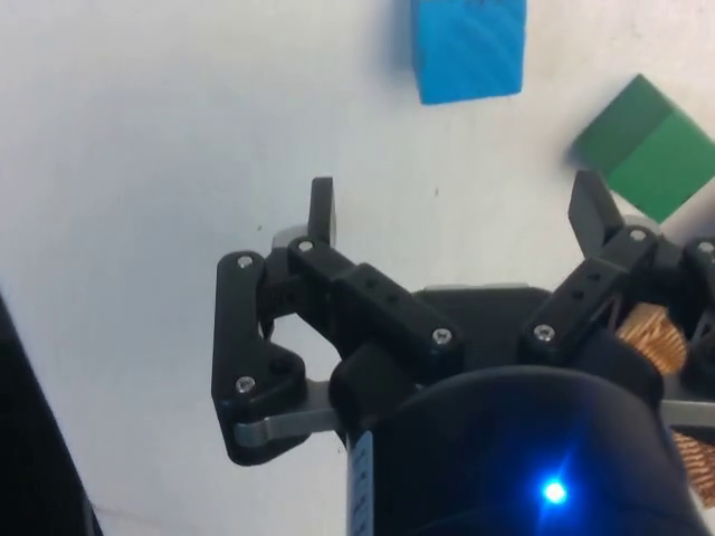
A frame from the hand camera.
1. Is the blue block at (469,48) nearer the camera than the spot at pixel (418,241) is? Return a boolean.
true
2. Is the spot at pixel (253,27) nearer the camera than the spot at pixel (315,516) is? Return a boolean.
true
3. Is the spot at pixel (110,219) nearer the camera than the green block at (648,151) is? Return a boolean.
false
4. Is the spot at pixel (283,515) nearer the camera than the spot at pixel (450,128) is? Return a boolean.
false
